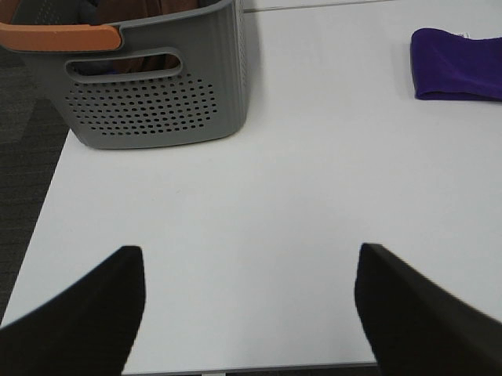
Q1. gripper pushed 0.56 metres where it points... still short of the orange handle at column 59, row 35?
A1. nope

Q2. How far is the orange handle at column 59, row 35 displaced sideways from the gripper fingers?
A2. left by 16.9 centimetres

